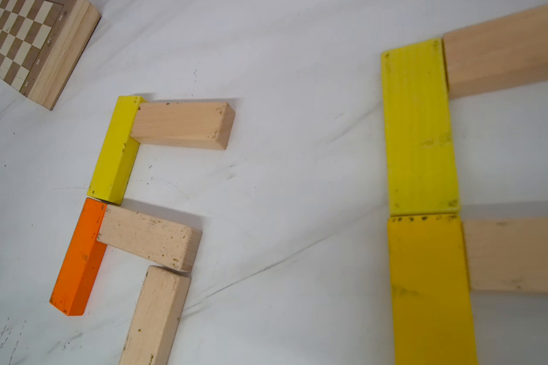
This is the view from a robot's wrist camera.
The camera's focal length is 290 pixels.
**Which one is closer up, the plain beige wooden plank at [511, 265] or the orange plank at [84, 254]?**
the plain beige wooden plank

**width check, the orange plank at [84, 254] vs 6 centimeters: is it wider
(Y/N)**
N

